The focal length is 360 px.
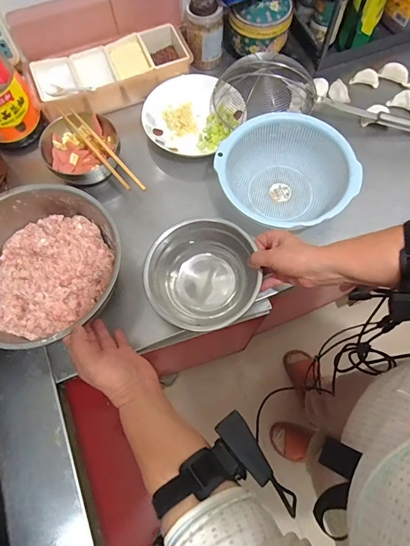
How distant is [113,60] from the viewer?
28.41 inches

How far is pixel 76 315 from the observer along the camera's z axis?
55.0cm

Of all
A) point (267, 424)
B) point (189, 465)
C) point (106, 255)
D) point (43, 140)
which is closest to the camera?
point (189, 465)

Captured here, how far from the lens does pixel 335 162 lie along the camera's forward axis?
0.624m

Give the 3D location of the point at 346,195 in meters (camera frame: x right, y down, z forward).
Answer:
(0.232, -0.127, 0.580)

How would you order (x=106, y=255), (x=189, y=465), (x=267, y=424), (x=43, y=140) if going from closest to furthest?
(x=189, y=465) < (x=106, y=255) < (x=43, y=140) < (x=267, y=424)

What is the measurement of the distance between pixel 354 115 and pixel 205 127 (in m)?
0.299

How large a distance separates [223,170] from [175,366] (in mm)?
860

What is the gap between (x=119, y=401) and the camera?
38.8cm

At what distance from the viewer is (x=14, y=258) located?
581 mm

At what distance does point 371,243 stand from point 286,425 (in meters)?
0.960

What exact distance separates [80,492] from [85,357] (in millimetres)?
257

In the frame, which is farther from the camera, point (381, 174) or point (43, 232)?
point (381, 174)

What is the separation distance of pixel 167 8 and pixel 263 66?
270 millimetres

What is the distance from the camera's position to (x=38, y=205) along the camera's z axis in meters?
0.600

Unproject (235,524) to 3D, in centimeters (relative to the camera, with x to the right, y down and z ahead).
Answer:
(2.6, 20.9, 30.1)

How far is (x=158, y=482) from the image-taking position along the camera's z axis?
0.336 meters

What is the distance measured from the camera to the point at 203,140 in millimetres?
702

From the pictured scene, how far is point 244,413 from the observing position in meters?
1.280

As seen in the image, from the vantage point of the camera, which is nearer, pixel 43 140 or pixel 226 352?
pixel 43 140

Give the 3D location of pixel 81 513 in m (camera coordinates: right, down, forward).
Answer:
(-0.172, 0.336, 0.509)

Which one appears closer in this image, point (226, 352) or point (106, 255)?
point (106, 255)

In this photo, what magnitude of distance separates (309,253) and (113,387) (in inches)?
11.44
